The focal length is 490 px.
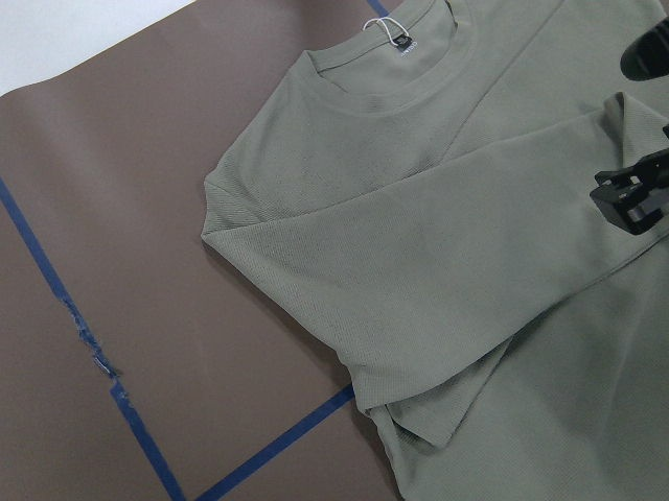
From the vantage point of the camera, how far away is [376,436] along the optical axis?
1.248ft

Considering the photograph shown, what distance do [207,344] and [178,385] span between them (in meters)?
0.038

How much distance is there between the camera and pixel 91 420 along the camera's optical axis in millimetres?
379

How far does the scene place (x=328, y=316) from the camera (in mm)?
404

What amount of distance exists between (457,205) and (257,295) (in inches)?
7.55

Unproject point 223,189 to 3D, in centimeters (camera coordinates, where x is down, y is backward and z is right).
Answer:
(-5.7, -43.5, -10.0)

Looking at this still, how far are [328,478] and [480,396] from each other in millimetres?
135

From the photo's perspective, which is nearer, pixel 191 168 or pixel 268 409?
pixel 268 409

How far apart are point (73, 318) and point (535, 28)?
0.514m

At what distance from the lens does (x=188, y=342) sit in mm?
398

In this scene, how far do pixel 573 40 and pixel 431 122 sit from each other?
0.177 m

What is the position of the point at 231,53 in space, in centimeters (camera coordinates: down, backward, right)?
(-19.6, -47.7, -10.2)

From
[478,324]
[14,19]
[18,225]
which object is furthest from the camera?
[14,19]

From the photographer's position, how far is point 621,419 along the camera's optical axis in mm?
384

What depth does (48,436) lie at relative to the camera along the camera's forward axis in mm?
375

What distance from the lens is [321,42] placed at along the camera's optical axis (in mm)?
483

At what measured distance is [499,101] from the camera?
0.465m

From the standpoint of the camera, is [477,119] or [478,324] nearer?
[478,324]

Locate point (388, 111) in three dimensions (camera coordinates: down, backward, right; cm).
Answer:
(-13.5, -46.1, 5.1)

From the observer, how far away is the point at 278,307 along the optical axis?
40.8cm

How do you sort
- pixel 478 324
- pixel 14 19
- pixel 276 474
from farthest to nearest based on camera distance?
pixel 14 19 → pixel 478 324 → pixel 276 474

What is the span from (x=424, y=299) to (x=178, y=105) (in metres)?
0.291

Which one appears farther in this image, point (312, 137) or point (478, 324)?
point (312, 137)
